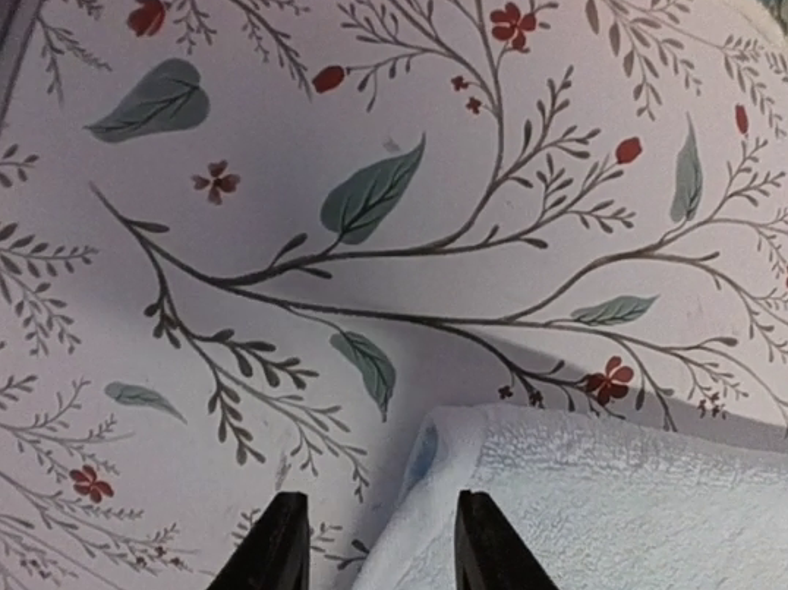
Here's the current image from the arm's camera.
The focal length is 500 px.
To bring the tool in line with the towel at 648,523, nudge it right.
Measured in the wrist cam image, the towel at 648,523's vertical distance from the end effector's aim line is 0.061m down.
